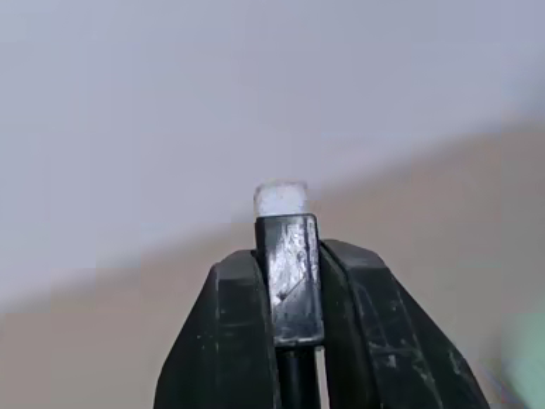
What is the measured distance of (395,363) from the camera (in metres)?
0.07

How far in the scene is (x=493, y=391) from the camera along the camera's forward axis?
383 millimetres

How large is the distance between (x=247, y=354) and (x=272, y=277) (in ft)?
0.09

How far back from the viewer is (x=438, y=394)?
0.07 metres

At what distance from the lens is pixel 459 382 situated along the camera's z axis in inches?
2.68

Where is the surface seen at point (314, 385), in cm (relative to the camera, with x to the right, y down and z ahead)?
(0.7, 3.0, 9.1)

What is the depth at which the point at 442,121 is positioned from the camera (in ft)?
2.85

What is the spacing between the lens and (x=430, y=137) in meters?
0.87

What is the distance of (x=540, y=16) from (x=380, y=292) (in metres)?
0.97

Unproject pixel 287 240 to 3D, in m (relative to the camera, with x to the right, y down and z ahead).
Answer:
(0.003, 0.006, 0.098)

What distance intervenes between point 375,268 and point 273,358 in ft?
0.08

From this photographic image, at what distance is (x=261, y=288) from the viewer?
83mm

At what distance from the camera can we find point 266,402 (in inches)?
2.49

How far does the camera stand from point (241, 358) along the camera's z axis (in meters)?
0.07

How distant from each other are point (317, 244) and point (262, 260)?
0.033 ft

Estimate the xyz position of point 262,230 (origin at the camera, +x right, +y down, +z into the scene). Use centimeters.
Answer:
(-0.2, 0.5, 10.0)
